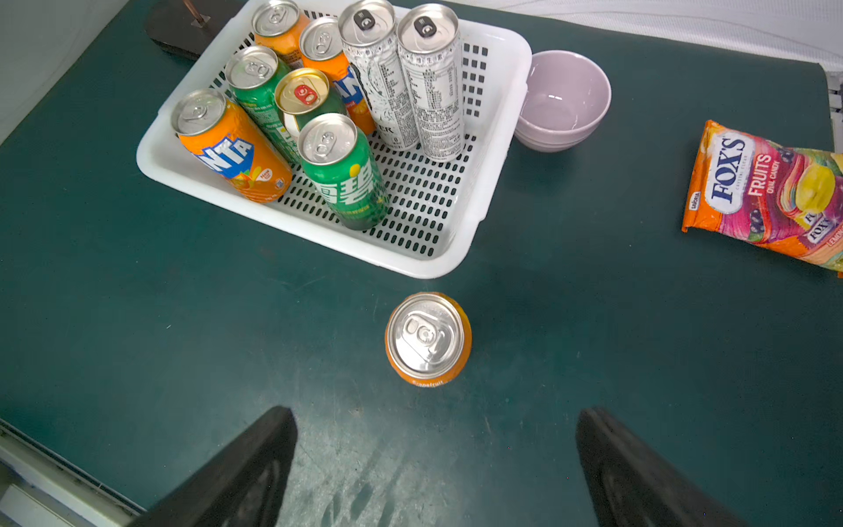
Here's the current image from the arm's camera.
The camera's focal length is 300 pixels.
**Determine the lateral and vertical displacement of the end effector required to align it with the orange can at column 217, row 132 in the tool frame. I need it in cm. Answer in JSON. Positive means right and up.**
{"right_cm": -20.8, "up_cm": 6.1}

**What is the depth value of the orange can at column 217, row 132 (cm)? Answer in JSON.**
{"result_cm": 28.6}

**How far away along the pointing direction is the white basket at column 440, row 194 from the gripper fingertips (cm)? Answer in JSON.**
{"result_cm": 30.7}

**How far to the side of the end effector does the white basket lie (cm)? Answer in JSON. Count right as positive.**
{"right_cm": 1.1}

